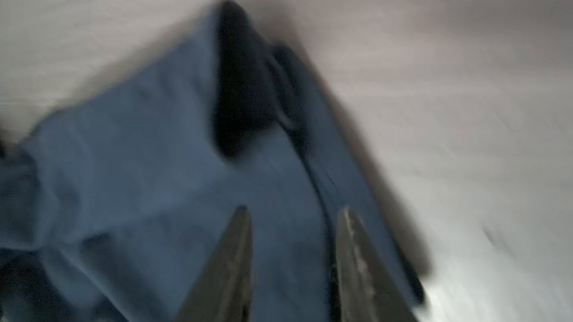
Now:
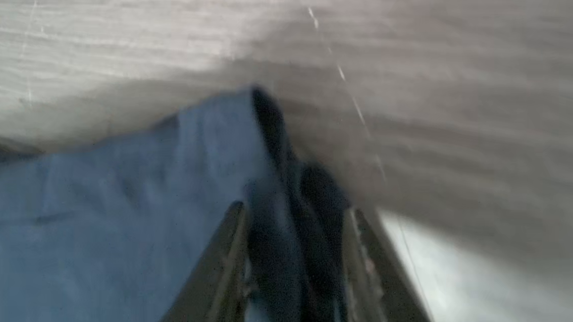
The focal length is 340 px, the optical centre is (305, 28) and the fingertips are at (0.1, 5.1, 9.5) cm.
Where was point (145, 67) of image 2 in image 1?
[173, 15]
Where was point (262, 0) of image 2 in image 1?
out of view
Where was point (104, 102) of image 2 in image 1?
[150, 47]
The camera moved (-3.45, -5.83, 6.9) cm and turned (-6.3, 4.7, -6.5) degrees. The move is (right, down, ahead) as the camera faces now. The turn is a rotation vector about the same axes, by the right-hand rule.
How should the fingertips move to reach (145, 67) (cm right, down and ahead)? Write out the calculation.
Same point in image 1: (173, 15)
Lens distortion: small
With the camera's turn undone = (173, 15) rotated by (6.3, -4.7, 6.5) degrees = (142, -41)
Parallax in y = -41 − 67 = -108 px
Pixels from centre = -41 − 28 = -69 px
Depth = (focal length × move down − pixels from centre × move ahead) ÷ parallax = (340 × (-5.83) − (-69) × 6.9) ÷ (-108) = (-1982.2 − (-476.1)) ÷ (-108) = -1506.1 ÷ (-108) = 13.9 cm
Right of the camera = (x − centre x) × depth ÷ focal length = (145 − 305) × 13.9 ÷ 340 = -6.5 cm
Down from the camera = (y − centre y) × depth ÷ focal length = (67 − 28) × 13.9 ÷ 340 = 1.6 cm
From the fingertips = (right, down, depth) − fingertips = (-6.5, 1.6, 13.9) − (0.1, 5.1, 9.5) = (-6.6, -3.5, 4.4) cm
If I closed now, would that point be between the fingertips? no
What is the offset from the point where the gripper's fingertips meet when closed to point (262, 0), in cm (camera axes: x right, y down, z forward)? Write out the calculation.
Same point in image 1: out of view, so can't triangulate
Depth by eye ≈ 11.4 cm
Right of the camera = (x − centre x) × depth ÷ focal length = (262 − 305) × 11.4 ÷ 340 = -1.4 cm
Down from the camera = (y − centre y) × depth ÷ focal length = (0 − 28) × 11.4 ÷ 340 = -0.9 cm
From the fingertips = (right, down, depth) − fingertips = (-1.4, -0.9, 11.4) − (0.1, 5.1, 9.5) = (-1.5, -6.0, 1.9) cm
If I closed now, would that point be between the fingertips? no
